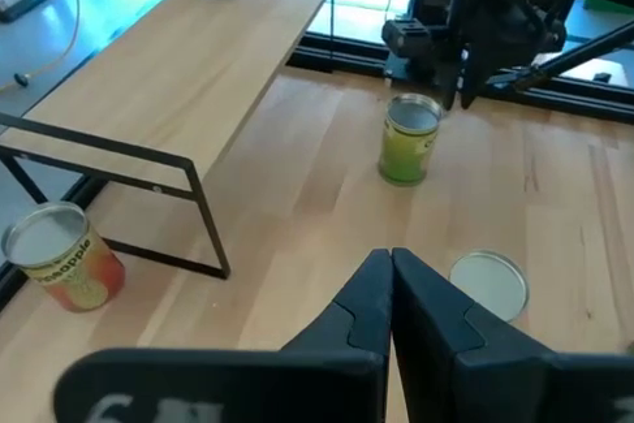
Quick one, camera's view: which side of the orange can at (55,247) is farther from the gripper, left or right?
left
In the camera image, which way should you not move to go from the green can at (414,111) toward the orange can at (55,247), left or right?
right
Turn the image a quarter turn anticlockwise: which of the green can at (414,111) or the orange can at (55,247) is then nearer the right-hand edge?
the orange can
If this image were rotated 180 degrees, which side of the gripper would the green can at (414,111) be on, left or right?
left
